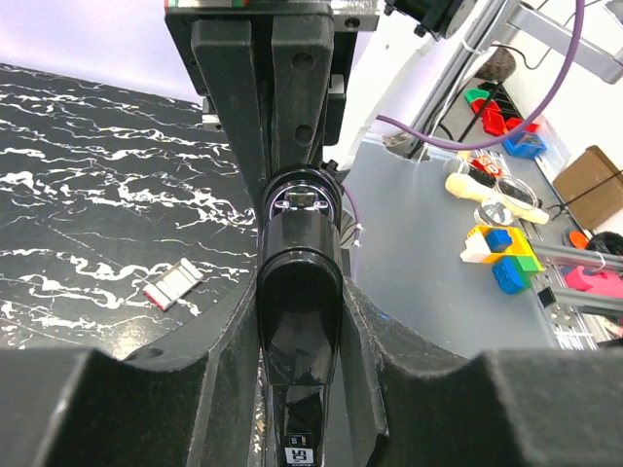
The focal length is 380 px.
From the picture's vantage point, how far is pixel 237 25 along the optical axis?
5.28 inches

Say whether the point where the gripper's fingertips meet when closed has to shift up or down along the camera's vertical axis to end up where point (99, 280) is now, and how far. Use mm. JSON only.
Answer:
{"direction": "down", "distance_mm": 38}

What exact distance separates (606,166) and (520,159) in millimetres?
538

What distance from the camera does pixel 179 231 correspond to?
0.564 meters

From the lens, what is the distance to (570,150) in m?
2.380

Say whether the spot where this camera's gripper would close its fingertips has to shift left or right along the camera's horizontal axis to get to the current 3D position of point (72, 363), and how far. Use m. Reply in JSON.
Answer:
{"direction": "left", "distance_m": 0.018}

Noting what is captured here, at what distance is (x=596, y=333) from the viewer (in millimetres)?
697

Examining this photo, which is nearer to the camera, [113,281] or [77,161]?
[113,281]

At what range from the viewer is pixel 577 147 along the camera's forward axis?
2.343 m

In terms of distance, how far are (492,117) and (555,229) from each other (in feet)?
3.117

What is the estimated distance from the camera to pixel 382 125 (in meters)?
0.846

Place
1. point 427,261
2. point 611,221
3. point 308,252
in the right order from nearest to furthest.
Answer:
point 308,252, point 427,261, point 611,221

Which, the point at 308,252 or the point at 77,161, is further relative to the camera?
the point at 77,161

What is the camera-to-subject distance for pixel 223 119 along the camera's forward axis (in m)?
0.159

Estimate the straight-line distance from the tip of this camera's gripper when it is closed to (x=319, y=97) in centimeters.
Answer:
7.4

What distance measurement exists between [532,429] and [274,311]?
76 mm

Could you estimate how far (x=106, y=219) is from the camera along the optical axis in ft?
1.777

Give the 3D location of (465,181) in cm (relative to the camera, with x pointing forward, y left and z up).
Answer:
(77.5, -32.9, 11.3)

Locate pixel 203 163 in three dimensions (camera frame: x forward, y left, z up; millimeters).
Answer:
(659, 174, 126)

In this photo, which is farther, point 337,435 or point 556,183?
point 556,183

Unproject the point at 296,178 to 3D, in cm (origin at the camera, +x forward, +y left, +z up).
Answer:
(16.3, 0.3, 2.5)

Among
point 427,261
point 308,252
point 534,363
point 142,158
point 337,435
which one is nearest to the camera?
point 534,363

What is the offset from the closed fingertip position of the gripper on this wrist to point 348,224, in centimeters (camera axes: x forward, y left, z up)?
(51.8, -7.8, 4.0)

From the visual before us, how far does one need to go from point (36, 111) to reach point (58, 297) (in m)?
0.356

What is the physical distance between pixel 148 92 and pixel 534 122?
9.175 feet

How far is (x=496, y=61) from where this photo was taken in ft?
5.387

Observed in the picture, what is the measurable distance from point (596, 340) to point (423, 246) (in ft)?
1.175
